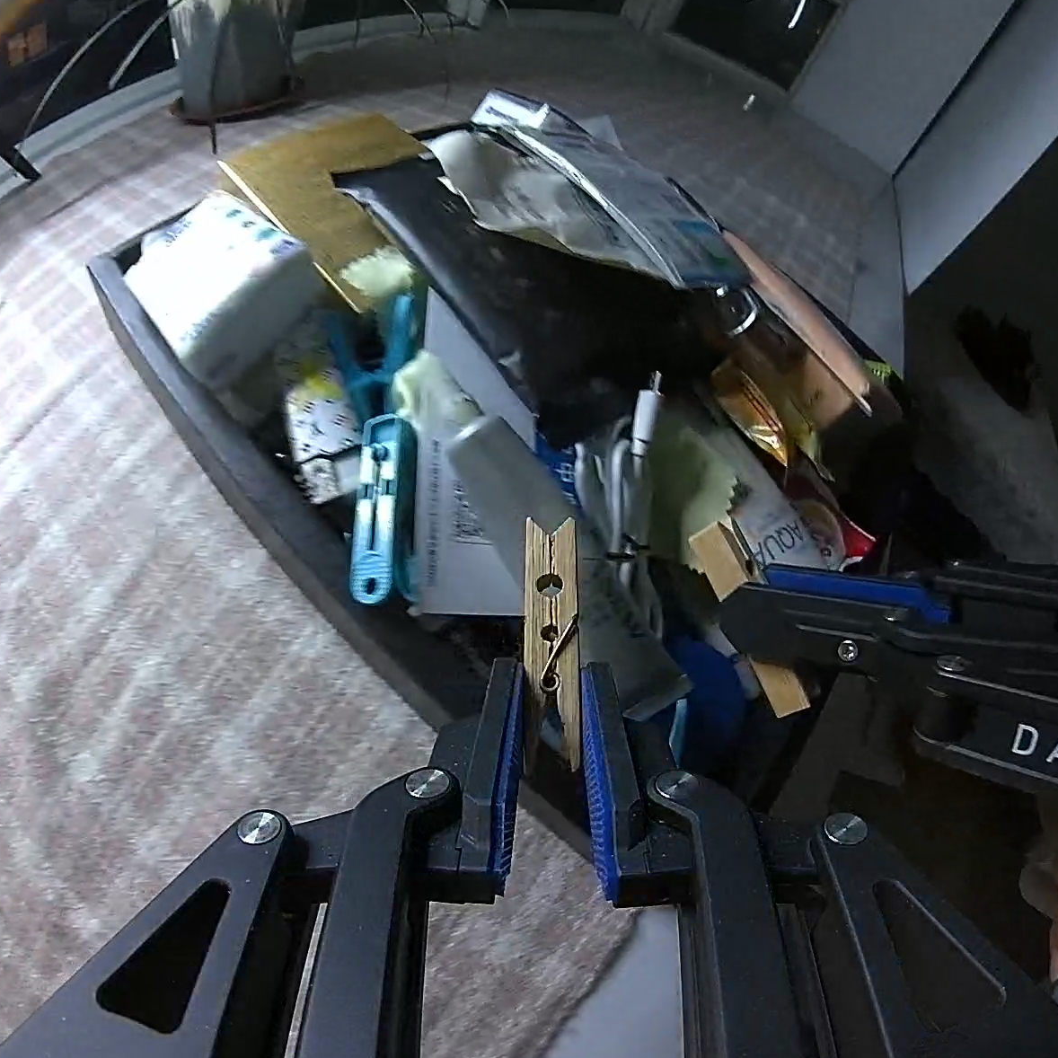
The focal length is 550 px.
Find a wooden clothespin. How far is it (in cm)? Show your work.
Pixel: (552, 610)
Endpoints: (522, 644), (576, 643)
Size in the image = √((576 - 522)² + (644 - 643)²) = 54 px
Real size ≈ 1.2 cm
Depth = focal length · real size / size in the image = 550 · 1.2 / 54 = 12.2 cm
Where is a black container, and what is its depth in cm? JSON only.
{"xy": [207, 421], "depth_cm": 15.4}
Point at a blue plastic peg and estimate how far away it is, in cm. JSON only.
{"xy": [377, 502], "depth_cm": 14.5}
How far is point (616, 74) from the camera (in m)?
0.61
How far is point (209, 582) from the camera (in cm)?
17.4
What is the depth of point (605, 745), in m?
0.09
